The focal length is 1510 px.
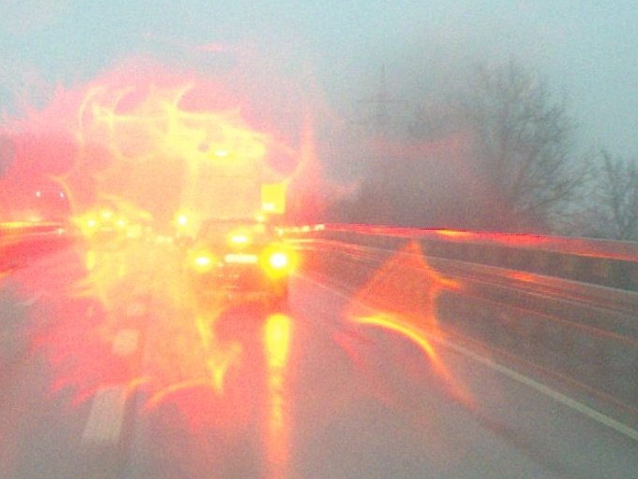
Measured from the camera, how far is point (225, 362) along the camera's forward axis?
24120mm

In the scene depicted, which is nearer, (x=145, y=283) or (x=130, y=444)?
(x=130, y=444)

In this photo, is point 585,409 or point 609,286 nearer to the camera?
point 585,409

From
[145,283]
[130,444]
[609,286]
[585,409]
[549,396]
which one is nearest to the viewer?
[130,444]

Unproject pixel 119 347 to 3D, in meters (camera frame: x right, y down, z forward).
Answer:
(-2.17, 1.13, 16.30)

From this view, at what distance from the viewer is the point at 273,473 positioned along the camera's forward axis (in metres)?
9.03

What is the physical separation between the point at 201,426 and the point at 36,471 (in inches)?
88.6

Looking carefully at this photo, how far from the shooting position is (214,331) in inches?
944

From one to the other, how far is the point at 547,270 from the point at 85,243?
157ft

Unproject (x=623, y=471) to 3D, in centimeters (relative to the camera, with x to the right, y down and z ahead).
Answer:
(184, 134, 945)

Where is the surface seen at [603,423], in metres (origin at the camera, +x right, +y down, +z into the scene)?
(2.10, 1.30, 11.52)

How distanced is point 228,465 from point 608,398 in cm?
445

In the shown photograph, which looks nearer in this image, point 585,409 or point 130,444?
point 130,444

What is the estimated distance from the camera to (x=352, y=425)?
1111 centimetres

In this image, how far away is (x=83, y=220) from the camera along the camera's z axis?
64.7m

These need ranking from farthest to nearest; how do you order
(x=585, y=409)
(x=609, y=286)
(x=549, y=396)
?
(x=609, y=286)
(x=549, y=396)
(x=585, y=409)

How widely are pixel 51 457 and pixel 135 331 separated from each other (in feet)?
29.5

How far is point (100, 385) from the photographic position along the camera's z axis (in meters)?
12.8

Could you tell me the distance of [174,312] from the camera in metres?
23.8

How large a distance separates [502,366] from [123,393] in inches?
180

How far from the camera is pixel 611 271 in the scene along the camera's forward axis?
19.1 m

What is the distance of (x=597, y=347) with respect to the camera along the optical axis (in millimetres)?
15962

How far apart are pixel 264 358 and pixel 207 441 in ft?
47.1
